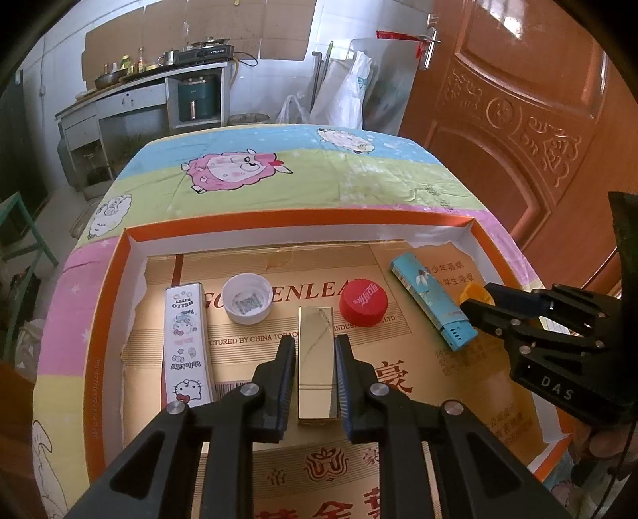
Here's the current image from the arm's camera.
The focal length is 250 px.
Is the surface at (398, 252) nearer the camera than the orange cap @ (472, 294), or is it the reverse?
the orange cap @ (472, 294)
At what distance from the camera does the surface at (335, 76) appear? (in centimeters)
98.6 cm
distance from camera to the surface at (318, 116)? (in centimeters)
116.2 cm
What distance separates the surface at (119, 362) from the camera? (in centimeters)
10.2 cm
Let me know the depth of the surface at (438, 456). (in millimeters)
54 mm
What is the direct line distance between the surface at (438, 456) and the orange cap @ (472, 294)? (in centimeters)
14.3 cm
